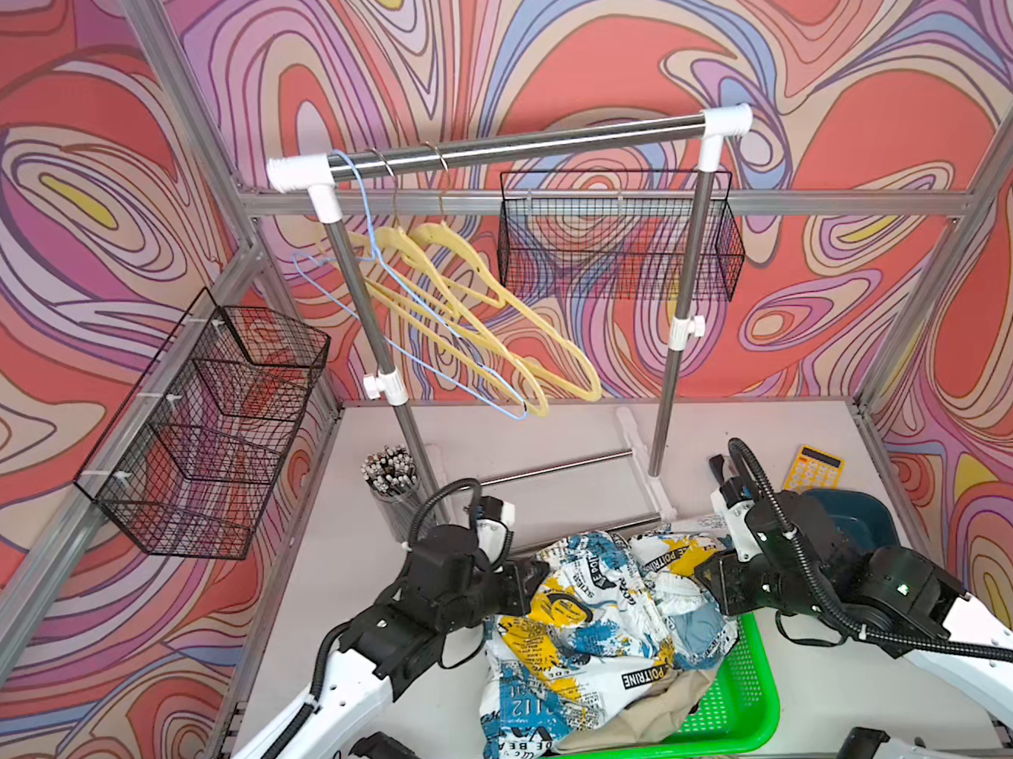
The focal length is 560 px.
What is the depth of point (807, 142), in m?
0.870
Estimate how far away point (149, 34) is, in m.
0.717
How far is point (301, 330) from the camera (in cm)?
85.3
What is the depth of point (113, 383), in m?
0.676
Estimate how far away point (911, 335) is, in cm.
109.7
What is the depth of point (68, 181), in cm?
61.8
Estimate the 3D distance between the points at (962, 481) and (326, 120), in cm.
118.8
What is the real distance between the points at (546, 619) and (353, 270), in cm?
47.7
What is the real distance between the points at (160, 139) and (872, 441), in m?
1.355
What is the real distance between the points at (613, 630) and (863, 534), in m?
0.540
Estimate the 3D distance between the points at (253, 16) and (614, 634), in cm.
95.0
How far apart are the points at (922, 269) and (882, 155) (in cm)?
25.1
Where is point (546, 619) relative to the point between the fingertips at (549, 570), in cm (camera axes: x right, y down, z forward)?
-0.2, 5.8, -3.4
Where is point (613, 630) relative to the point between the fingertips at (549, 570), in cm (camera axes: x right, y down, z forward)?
8.8, 7.8, -1.5
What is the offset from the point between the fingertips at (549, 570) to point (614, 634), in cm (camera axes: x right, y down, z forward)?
9.0, 8.8, -0.3
